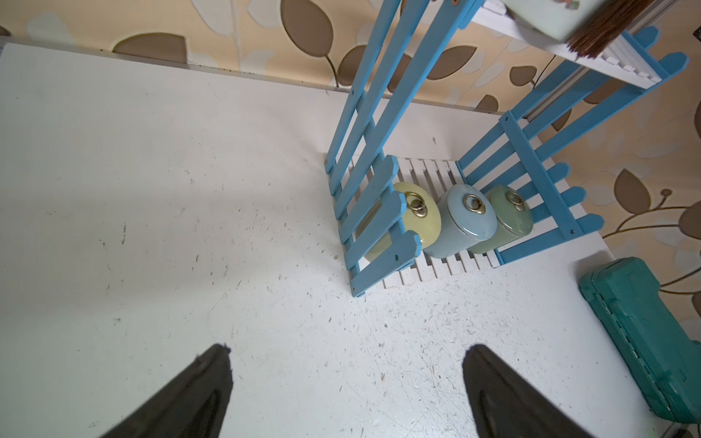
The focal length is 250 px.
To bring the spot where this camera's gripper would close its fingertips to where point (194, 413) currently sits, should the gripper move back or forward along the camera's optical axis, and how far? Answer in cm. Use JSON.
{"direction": "back", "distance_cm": 1.8}

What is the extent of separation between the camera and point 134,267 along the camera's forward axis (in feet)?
0.840

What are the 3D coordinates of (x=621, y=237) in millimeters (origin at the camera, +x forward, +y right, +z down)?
(653, 727, 49)

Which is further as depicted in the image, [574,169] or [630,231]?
[574,169]

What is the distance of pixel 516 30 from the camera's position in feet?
0.546

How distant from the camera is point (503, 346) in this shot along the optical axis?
0.378 m

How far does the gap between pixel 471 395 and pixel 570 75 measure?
0.427 m

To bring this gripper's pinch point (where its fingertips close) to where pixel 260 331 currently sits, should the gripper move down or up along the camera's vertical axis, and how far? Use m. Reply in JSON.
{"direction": "down", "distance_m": 0.069}

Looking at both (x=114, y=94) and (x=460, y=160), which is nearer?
(x=114, y=94)

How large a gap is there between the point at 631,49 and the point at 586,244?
474 mm

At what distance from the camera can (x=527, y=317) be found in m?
0.421

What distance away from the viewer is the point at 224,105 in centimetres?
38.3

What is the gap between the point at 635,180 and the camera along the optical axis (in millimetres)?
624

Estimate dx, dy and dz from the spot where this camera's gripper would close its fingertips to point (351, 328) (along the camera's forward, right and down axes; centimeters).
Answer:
(21.3, 0.2, 8.1)

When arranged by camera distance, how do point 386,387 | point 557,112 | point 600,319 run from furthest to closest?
point 600,319 > point 557,112 > point 386,387

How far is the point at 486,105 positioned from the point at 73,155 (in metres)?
0.873

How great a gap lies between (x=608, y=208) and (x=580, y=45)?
76.5 centimetres

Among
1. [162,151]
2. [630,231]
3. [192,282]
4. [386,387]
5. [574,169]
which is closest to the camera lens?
[192,282]

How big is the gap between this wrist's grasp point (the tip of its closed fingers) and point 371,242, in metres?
0.171

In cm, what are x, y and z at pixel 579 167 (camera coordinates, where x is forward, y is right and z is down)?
(71.9, 67.8, -13.9)

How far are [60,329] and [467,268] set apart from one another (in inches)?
19.05

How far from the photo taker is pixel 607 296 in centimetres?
46.5

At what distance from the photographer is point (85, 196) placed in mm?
267

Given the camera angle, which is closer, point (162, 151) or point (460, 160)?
point (162, 151)

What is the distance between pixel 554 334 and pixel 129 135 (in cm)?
71.1

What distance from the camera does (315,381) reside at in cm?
27.1

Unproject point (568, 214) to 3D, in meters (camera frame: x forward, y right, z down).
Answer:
(0.336, 0.300, -0.004)
